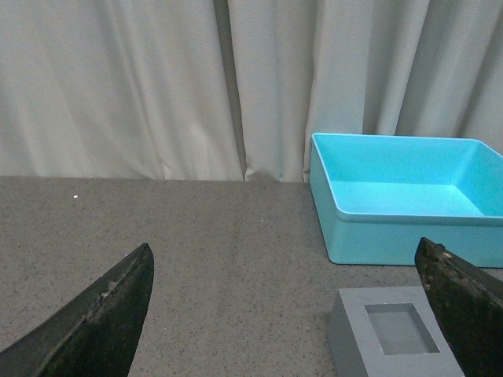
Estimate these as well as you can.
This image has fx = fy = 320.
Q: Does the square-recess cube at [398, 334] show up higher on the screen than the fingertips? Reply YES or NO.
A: NO.
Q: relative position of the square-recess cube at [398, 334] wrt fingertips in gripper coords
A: That's 5.1 in to the right, 7.6 in down and 4.3 in forward.
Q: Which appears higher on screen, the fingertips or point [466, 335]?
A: In the camera image, the fingertips appear higher than point [466, 335].
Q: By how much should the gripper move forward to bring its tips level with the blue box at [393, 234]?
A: About 9.7 in, forward only.
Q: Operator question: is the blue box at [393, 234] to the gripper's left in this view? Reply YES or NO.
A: NO
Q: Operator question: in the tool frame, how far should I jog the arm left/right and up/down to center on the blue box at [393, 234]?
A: To line the gripper up with the blue box at [393, 234] in its own frame, it should move 7.0 in to the right and 7.1 in down.
